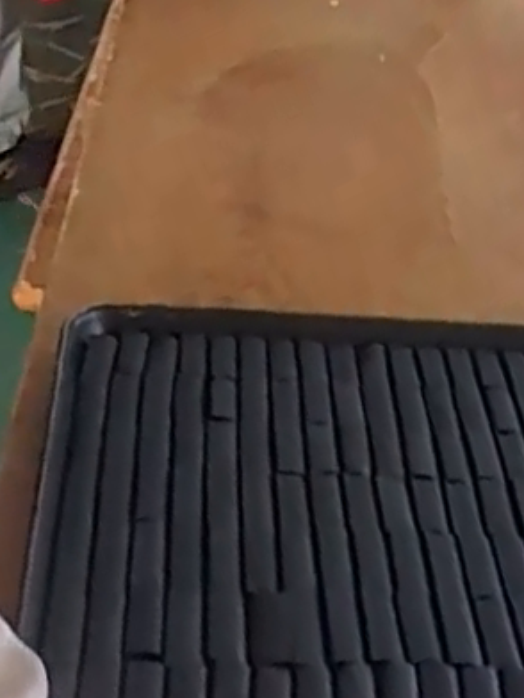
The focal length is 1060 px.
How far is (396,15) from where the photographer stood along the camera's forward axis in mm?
988

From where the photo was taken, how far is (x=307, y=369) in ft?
1.752

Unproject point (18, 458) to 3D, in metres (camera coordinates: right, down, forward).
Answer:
(-0.109, 0.049, 0.477)

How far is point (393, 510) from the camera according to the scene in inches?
18.28

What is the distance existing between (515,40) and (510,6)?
0.102 m

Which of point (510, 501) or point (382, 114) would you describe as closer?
point (510, 501)

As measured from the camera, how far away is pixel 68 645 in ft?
1.289

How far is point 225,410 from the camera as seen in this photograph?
501mm

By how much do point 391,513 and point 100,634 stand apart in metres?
0.136

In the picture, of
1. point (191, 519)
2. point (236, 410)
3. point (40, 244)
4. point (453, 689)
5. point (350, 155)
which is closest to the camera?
point (453, 689)

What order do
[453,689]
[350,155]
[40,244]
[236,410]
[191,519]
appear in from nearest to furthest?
[453,689], [191,519], [236,410], [40,244], [350,155]

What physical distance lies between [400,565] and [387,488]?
0.042 m

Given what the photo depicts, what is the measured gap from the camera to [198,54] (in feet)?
2.789

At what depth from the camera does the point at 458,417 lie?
516 millimetres

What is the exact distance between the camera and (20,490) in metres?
0.454

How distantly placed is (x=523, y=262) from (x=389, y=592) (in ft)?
0.964

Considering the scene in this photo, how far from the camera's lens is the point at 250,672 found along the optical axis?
39.5 centimetres

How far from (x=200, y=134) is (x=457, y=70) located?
10.44 inches

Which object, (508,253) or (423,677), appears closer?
(423,677)

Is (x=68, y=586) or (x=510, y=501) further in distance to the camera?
(x=510, y=501)

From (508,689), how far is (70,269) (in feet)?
1.106

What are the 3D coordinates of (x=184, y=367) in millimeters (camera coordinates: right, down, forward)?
(-38, 9, 526)

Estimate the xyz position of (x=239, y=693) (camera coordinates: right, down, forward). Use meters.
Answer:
(-0.008, 0.122, 0.388)
